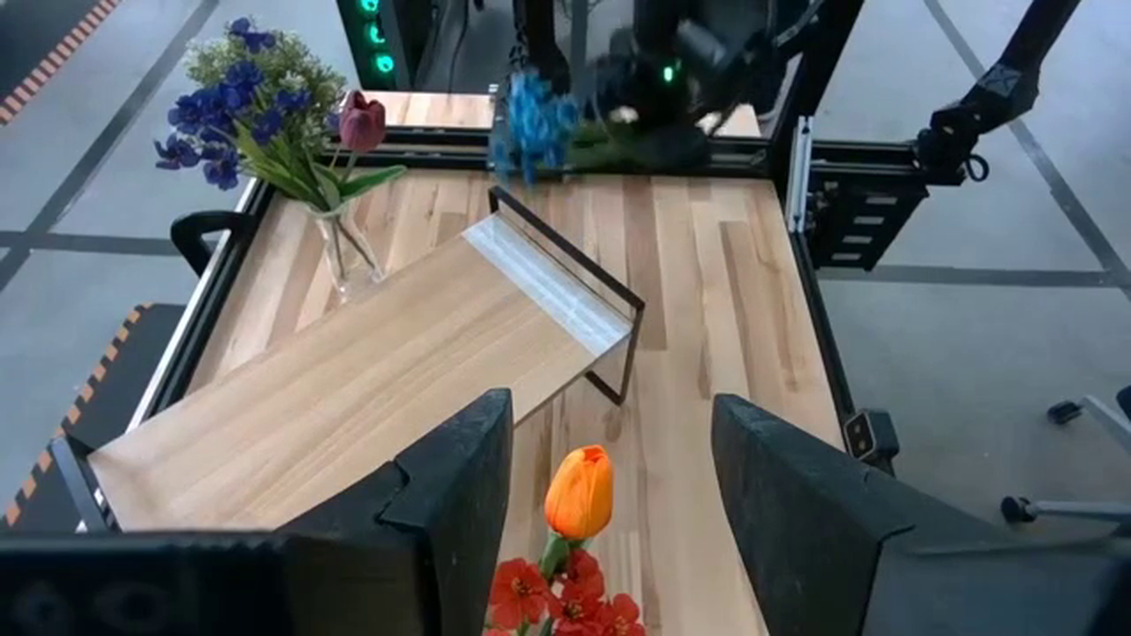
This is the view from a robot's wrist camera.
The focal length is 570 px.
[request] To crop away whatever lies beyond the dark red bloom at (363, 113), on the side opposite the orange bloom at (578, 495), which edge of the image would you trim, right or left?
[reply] left
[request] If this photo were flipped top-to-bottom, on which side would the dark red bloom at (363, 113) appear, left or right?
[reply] left
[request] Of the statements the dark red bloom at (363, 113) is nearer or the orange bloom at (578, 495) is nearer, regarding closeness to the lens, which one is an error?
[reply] the dark red bloom is nearer
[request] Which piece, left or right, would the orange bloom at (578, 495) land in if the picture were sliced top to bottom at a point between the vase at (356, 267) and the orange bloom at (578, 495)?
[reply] right
